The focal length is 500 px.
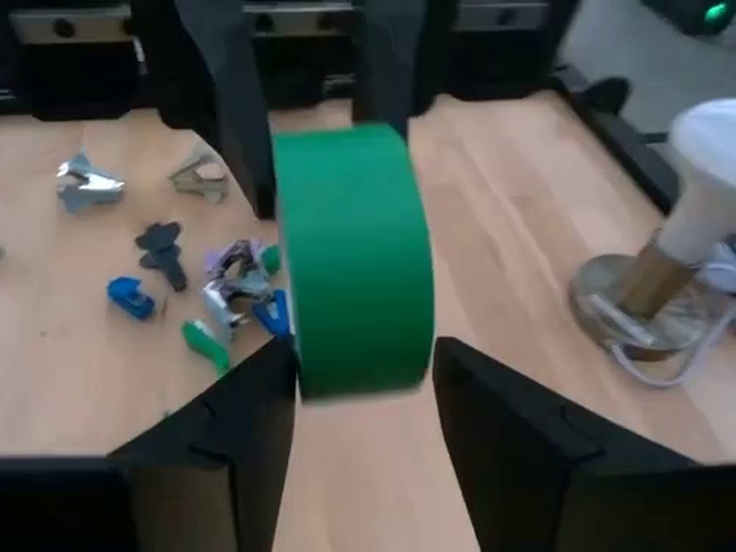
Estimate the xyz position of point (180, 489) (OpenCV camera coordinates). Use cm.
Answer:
(-1.6, 1.9, 4.2)

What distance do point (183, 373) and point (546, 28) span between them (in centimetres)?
30.3

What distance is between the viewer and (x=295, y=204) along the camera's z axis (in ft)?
0.317

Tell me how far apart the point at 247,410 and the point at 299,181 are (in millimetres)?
48

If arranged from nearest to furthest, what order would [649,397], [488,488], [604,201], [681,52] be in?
[488,488], [649,397], [604,201], [681,52]

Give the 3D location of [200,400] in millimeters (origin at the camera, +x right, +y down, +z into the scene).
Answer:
(-25, 19, 72)

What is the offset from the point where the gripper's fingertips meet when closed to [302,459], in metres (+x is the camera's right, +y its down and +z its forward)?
(-0.044, 0.102, 0.215)

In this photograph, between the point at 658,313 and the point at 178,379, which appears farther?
the point at 658,313

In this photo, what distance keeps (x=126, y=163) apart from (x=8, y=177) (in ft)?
0.365

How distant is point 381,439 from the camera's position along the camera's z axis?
341 mm

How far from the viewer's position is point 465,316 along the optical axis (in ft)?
1.367

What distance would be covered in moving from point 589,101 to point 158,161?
0.509 metres

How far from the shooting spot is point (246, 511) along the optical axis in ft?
0.210

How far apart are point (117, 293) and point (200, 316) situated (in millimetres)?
64

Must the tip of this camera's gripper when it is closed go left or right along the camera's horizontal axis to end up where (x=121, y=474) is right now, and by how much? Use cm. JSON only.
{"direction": "left", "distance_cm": 1.8}

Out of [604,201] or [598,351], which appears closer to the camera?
[598,351]

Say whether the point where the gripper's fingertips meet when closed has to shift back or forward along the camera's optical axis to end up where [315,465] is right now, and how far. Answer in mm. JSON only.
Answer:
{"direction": "forward", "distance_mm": 214}

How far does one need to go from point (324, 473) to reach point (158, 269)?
0.216 m

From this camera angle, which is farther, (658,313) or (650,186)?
(650,186)

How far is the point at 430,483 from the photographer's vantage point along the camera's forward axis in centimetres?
32.9

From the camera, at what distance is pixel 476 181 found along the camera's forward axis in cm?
53.0

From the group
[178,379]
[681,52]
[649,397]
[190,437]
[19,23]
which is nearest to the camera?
[190,437]

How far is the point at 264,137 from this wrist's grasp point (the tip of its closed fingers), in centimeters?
6.5

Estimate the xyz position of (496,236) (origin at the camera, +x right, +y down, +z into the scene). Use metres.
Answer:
(0.119, -0.037, 0.481)

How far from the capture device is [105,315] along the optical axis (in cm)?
37.1

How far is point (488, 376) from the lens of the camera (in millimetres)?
85

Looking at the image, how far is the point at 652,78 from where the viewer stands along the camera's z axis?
262.7 centimetres
